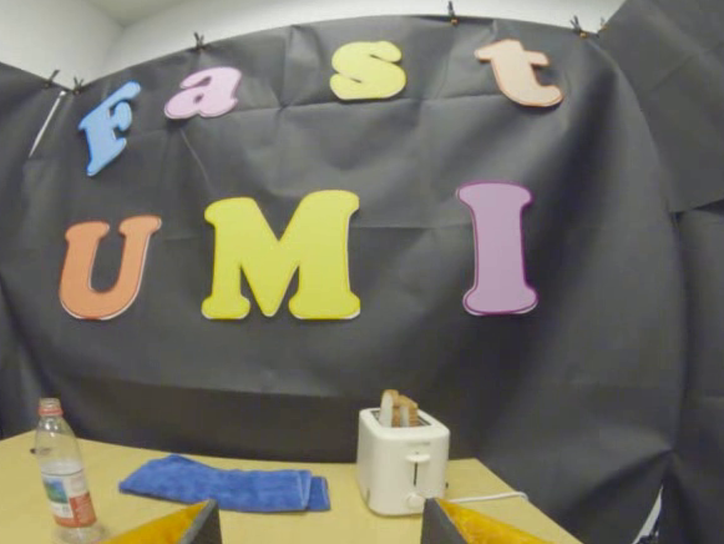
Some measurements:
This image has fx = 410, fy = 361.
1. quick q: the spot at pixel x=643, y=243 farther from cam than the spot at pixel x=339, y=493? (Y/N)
Y.
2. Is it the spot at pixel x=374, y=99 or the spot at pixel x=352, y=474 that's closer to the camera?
Going with the spot at pixel x=352, y=474.
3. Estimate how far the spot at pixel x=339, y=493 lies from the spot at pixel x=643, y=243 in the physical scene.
Just about 34.2 inches.
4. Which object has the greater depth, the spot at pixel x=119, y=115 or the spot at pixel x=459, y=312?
The spot at pixel x=119, y=115 sits farther back.
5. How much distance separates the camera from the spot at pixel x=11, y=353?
I'd estimate 32.3 inches.
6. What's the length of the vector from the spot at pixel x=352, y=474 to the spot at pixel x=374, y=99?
The distance is about 39.0 inches.
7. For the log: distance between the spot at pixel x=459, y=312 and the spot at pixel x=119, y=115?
About 46.3 inches.
